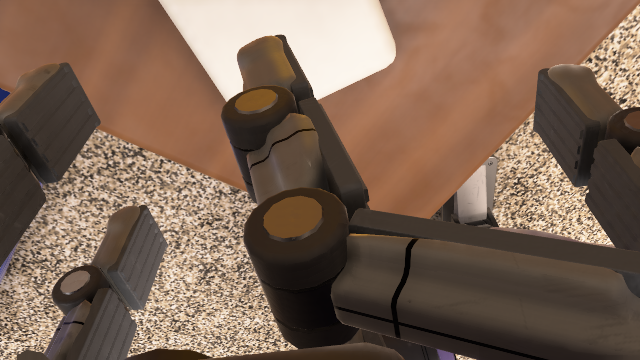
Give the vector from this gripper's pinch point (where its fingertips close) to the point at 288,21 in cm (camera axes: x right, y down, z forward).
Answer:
(-1.6, -6.6, 9.7)

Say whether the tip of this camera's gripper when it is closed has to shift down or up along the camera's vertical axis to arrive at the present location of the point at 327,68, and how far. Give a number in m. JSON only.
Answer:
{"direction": "up", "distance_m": 0.046}

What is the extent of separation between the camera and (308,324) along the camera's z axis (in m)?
0.071

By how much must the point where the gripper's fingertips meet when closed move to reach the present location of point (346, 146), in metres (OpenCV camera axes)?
(0.018, -0.008, 0.181)

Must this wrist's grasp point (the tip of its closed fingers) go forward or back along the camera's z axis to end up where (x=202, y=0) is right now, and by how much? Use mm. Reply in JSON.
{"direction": "forward", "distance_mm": 86}

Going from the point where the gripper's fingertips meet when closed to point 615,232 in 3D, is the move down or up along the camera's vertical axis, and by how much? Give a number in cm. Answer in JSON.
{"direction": "down", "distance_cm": 2.6}

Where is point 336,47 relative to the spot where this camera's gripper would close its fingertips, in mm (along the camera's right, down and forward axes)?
(9, -56, 108)

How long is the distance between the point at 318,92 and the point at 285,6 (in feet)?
0.168

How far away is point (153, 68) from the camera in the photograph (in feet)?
0.937

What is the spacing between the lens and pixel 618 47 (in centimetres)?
79.3

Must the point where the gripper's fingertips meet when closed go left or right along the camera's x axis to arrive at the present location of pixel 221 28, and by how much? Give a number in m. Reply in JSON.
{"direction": "left", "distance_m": 0.050}

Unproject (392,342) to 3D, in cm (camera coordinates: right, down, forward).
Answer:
(6.8, 15.3, 46.6)

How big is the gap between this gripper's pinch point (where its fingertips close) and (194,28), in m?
0.128

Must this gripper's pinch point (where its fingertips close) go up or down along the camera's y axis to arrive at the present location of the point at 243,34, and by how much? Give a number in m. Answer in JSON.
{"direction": "up", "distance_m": 0.060}

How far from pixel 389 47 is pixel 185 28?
10.7cm

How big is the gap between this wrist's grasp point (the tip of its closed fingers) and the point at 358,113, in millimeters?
171

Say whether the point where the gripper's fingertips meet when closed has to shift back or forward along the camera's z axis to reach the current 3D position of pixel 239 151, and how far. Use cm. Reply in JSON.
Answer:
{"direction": "back", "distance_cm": 5.7}

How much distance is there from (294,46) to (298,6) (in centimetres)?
2.1

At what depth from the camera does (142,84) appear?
0.291 m

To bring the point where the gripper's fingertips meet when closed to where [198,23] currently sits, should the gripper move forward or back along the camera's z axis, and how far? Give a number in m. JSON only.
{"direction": "forward", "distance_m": 0.092}
